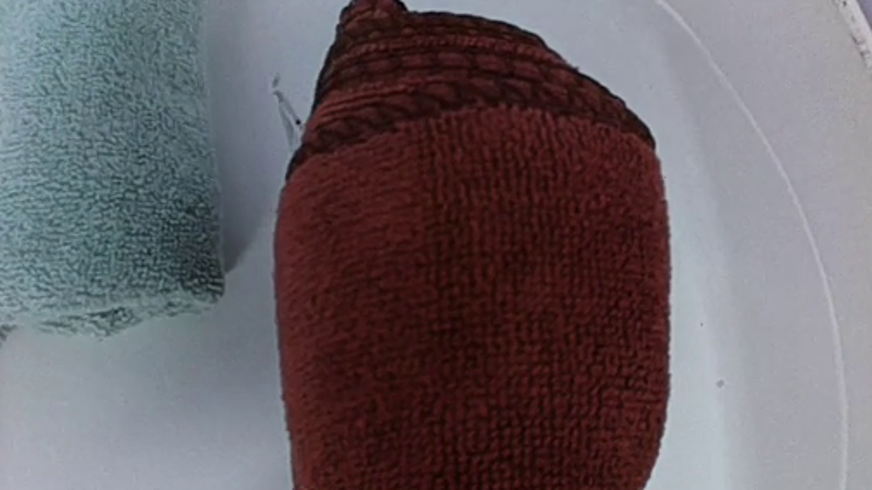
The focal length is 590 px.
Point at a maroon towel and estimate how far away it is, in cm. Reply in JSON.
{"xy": [473, 274], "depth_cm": 6.6}
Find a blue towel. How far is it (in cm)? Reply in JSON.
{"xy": [73, 180], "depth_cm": 10.4}
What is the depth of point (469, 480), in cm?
6.1
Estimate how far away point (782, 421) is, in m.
0.163
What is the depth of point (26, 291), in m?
0.096
